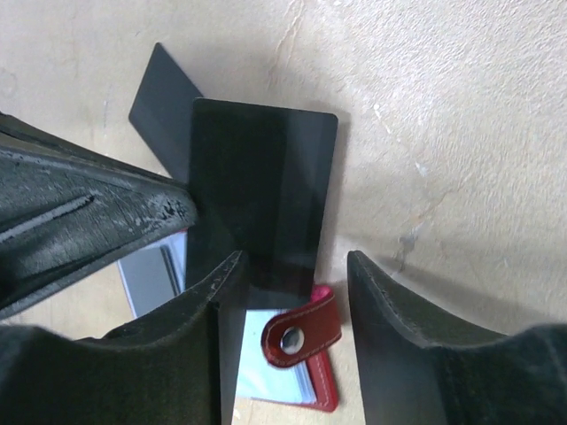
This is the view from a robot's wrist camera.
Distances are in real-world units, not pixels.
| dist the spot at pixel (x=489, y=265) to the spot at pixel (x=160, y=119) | 177 millimetres |
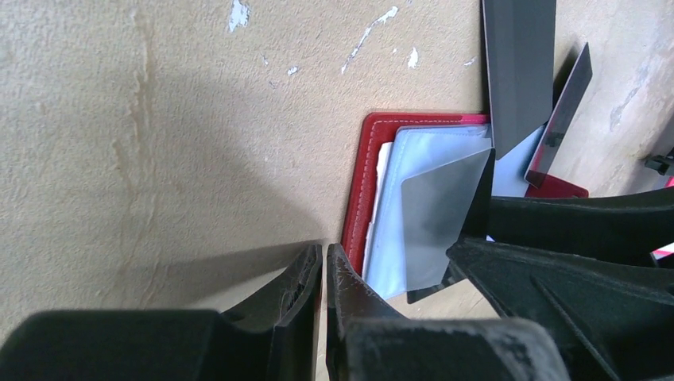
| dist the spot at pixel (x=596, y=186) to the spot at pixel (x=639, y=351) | 286 millimetres |
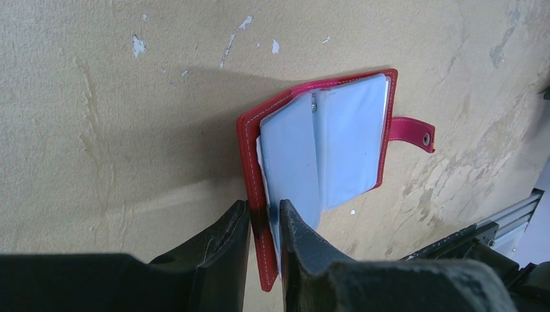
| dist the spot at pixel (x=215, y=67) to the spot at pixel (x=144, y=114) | 42 millimetres |
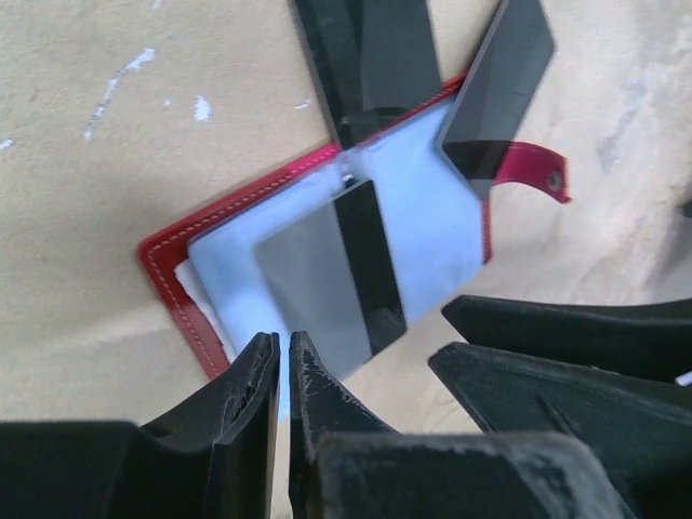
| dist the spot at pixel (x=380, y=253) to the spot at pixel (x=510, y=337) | 65 millimetres |
